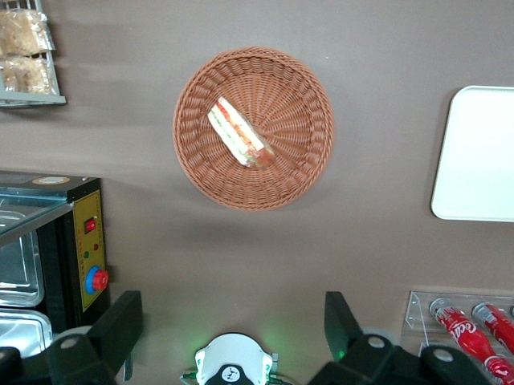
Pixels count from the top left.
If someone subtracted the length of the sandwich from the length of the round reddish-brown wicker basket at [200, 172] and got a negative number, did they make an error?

Yes

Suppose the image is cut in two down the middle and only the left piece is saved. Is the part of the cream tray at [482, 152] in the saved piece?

No

